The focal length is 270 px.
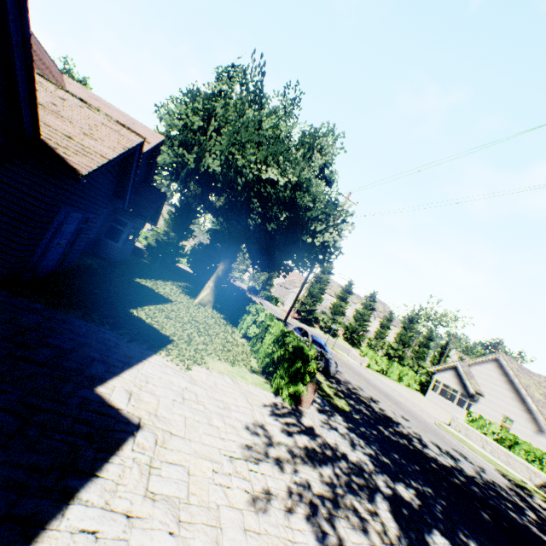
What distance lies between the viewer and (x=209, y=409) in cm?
581

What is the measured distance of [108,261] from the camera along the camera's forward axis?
1543cm

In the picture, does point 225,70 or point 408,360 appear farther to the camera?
point 408,360

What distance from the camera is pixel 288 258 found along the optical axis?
19.0 metres

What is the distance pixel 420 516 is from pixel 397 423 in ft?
25.8

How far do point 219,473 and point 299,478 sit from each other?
1.75m

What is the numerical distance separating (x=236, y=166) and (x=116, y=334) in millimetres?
7009

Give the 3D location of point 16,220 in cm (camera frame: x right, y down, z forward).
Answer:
(-623, -127, 663)

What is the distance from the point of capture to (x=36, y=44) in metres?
11.3

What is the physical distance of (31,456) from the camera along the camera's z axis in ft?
9.91

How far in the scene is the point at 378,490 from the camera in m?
5.97

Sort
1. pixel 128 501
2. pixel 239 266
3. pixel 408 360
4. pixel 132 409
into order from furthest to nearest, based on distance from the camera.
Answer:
pixel 408 360
pixel 239 266
pixel 132 409
pixel 128 501

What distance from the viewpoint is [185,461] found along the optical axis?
4.07 m

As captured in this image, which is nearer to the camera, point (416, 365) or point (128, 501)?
point (128, 501)

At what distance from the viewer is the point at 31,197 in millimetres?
6680

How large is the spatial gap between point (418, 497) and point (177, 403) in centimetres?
610

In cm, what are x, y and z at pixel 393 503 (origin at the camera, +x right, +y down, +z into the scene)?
(255, 487, 577)

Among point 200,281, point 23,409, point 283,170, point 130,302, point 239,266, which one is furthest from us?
point 239,266

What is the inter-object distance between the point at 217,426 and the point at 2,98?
7.98 metres

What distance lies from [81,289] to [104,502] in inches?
295

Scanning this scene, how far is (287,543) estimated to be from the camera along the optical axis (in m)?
3.59

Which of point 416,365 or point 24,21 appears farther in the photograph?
point 416,365

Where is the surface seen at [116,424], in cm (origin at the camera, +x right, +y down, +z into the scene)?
(-235, 227, 409)
